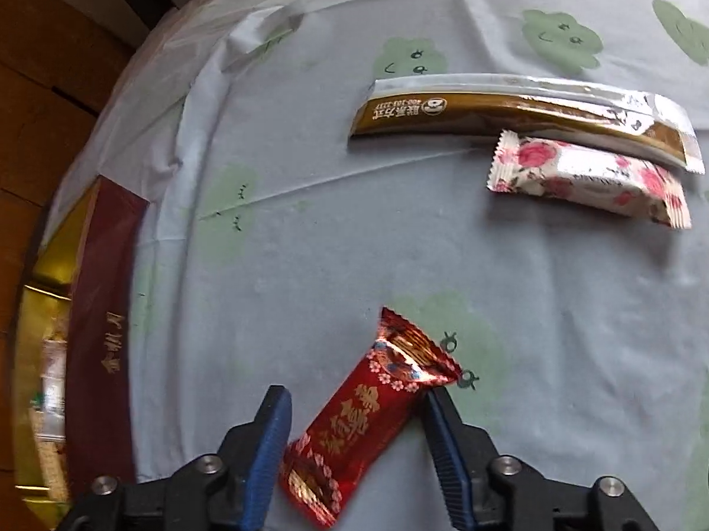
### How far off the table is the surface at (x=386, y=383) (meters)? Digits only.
0.017

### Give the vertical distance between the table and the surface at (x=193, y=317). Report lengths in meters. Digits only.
0.000

